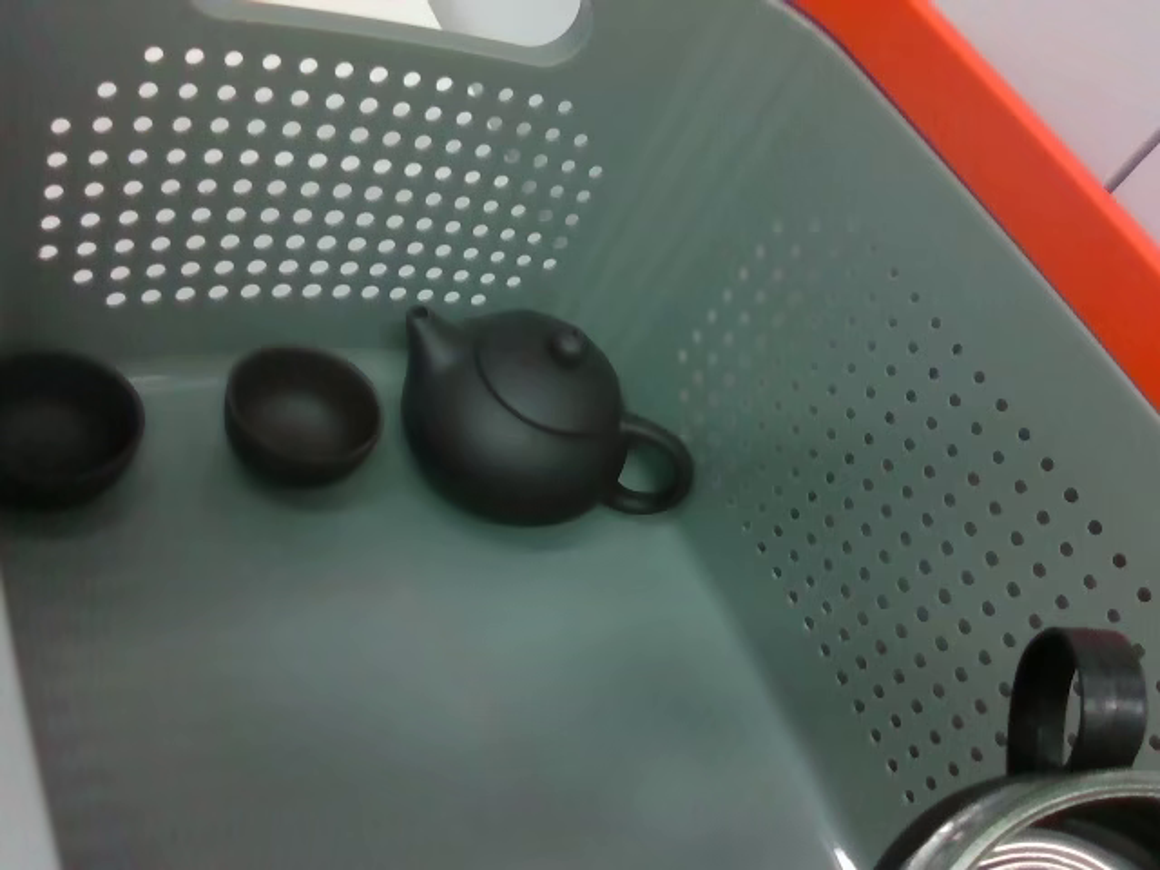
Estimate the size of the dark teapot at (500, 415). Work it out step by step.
True size: about 8.6 cm
Opposite edges: (404, 411), (652, 423)
Size in pixels = sqrt((652 - 404)^2 + (423 - 411)^2) = 248 px
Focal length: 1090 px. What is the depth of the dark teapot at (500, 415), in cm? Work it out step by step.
Distance = focal length * true size / size in pixels = 1090 * 8.6 / 248 = 37.8 cm
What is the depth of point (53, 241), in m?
0.299
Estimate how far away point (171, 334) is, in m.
0.343
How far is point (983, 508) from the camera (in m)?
0.311
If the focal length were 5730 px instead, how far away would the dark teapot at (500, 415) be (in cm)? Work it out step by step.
Distance = focal length * true size / size in pixels = 5730 * 8.6 / 248 = 198.7 cm
